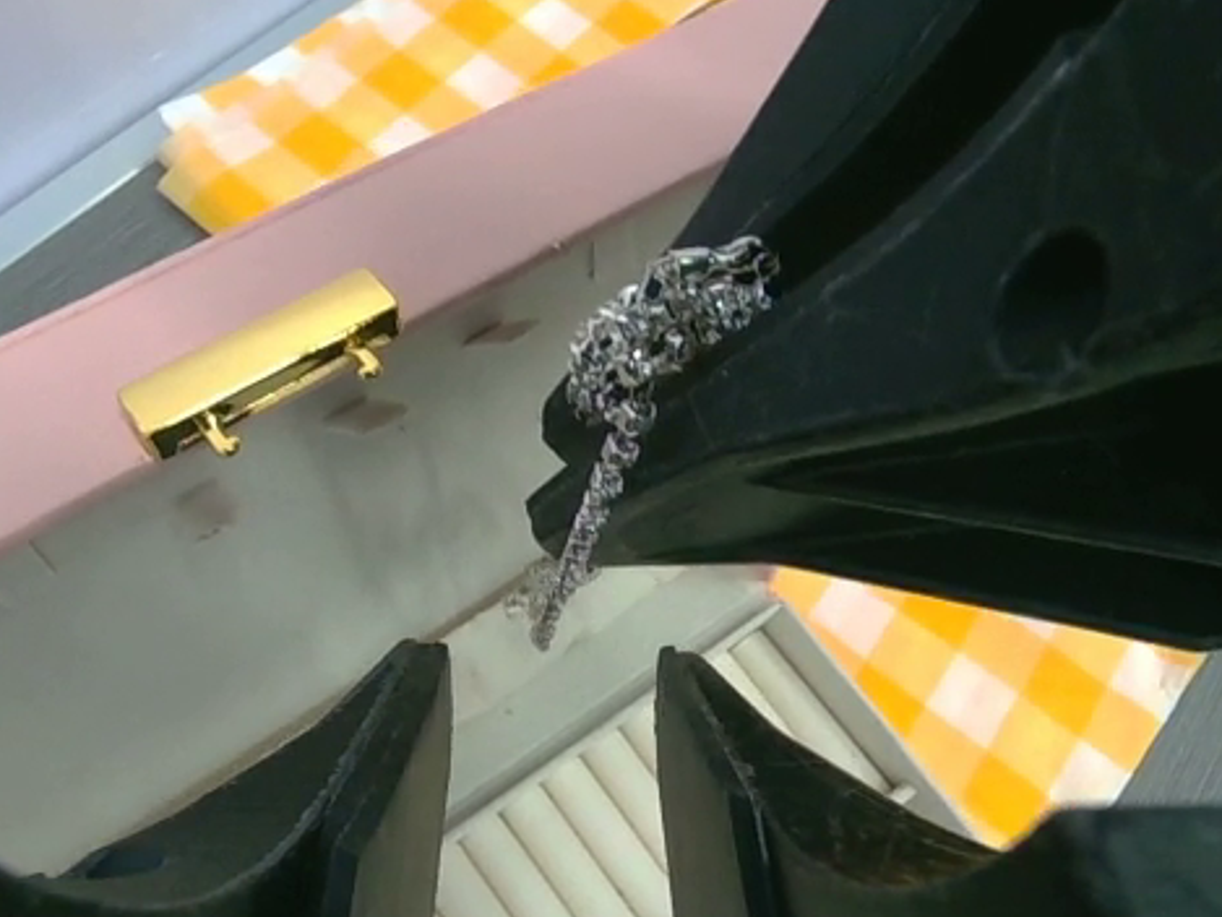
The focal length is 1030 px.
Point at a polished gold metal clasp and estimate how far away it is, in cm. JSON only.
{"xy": [290, 350], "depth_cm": 11.4}
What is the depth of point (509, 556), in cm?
22.8
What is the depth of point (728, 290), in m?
0.094
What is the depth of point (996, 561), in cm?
11.2
